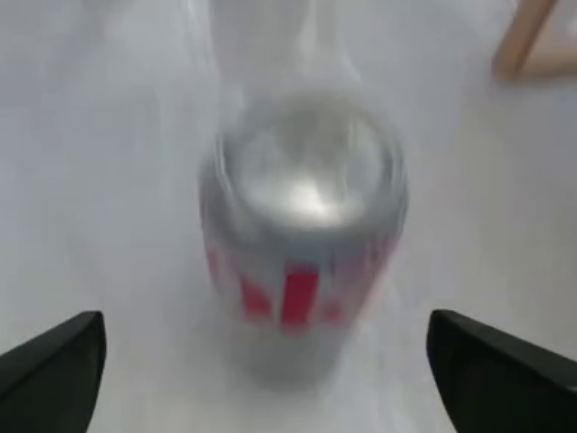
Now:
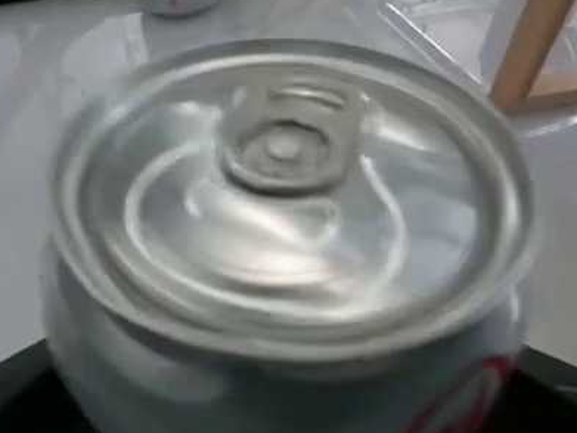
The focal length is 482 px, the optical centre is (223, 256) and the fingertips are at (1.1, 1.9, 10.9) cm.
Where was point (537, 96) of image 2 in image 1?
[531, 67]
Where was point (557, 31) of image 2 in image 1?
[544, 17]
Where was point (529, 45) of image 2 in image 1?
[524, 28]
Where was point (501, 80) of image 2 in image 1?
[501, 53]
